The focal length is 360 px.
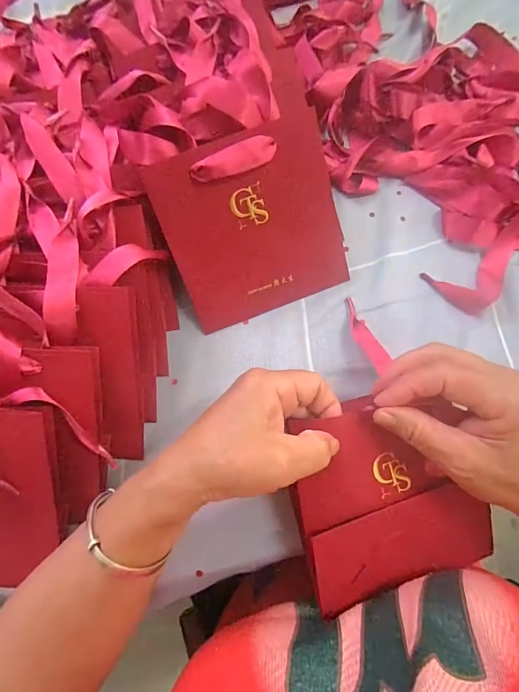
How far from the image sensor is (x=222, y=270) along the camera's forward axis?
304 millimetres

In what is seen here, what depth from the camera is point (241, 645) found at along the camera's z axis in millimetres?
228

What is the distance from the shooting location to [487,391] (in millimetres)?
199

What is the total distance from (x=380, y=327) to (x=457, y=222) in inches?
5.03

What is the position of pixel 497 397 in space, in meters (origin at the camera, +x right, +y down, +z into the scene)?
(0.129, 0.028, 0.198)

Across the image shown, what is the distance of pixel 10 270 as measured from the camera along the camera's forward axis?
0.27 meters

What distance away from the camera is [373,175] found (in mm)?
358

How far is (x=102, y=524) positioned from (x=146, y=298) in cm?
15.7

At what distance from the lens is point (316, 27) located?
0.42 metres

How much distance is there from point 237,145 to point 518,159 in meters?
0.27

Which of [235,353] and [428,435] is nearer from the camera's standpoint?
[428,435]

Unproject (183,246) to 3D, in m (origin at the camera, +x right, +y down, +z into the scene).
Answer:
(-0.060, -0.079, 0.288)

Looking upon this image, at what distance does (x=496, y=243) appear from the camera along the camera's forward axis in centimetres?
32.5

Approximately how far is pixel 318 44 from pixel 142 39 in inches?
8.02

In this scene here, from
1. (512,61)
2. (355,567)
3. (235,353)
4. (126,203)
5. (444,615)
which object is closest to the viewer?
(444,615)

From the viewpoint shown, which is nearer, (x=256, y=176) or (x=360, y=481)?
(x=360, y=481)

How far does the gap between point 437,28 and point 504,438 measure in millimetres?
471

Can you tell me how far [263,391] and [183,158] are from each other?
0.18 meters

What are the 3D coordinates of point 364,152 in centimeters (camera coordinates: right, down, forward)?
(10.1, -18.6, 34.9)

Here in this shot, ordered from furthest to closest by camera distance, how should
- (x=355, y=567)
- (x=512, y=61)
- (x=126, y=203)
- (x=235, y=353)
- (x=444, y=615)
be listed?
(x=512, y=61) > (x=235, y=353) > (x=126, y=203) > (x=355, y=567) > (x=444, y=615)

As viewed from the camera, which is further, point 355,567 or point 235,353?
point 235,353

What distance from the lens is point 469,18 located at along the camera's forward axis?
1.376 feet

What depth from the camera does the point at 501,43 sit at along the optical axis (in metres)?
0.41
